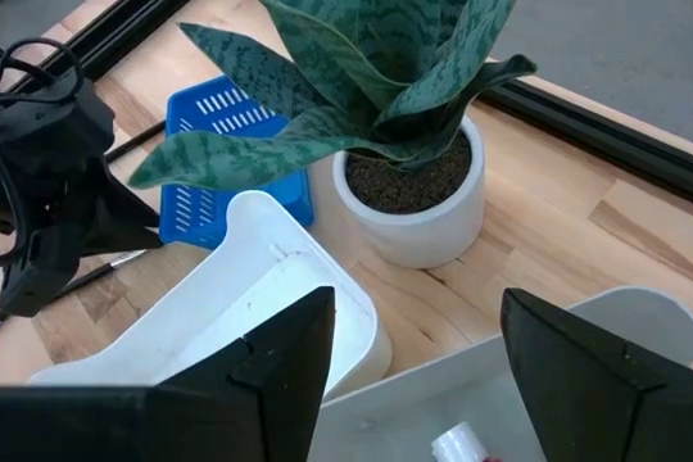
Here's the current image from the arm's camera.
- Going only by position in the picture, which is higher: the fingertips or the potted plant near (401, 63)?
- The potted plant near (401, 63)
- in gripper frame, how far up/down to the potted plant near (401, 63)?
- Up: 2.4 in
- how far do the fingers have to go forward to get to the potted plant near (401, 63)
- Around 4.6 in
